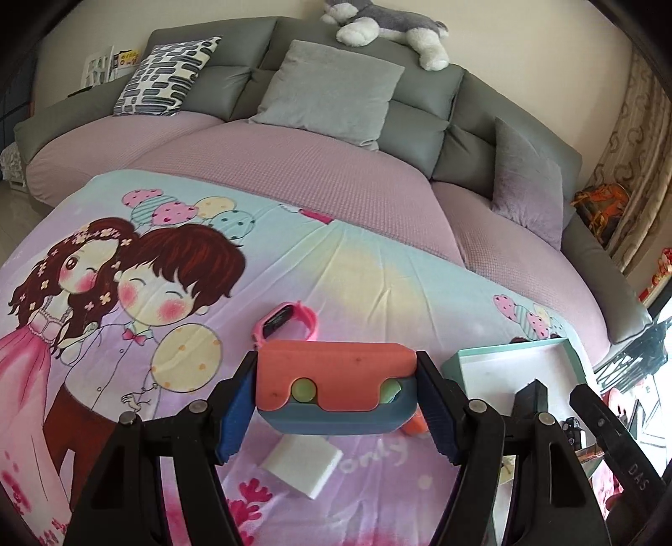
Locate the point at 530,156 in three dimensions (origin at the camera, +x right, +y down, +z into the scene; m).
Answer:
(0.714, -0.488, 0.646)

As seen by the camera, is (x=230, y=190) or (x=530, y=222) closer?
(x=230, y=190)

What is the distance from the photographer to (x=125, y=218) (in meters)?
0.245

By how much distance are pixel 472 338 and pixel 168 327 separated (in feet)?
1.089

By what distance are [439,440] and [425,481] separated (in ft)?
0.490

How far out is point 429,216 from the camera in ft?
1.660

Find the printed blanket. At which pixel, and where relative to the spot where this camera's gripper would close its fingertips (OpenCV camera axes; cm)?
[378,286], offset (5.1, -3.8, 16.8)

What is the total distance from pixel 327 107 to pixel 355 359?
0.764 meters

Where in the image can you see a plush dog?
(390, 27)

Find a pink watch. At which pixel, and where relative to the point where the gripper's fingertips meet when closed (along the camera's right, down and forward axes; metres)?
(283, 318), offset (-0.045, -0.009, 0.093)

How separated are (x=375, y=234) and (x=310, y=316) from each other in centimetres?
21.3

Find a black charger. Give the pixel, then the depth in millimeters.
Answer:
[531,397], 200 millimeters

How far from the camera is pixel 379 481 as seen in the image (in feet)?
0.524

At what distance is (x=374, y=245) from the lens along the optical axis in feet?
1.167

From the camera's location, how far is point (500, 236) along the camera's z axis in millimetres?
560

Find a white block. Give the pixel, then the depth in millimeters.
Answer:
[300, 464], 137 millimeters

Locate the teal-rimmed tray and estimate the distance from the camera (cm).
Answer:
(514,346), 25.7 cm

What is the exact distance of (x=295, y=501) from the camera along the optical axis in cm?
13.6

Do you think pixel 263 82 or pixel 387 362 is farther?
pixel 263 82

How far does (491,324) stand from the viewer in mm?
311

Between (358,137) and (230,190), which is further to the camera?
(358,137)

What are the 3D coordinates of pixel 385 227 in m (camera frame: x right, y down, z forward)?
(0.087, -0.107, 0.431)

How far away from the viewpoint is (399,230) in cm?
43.6
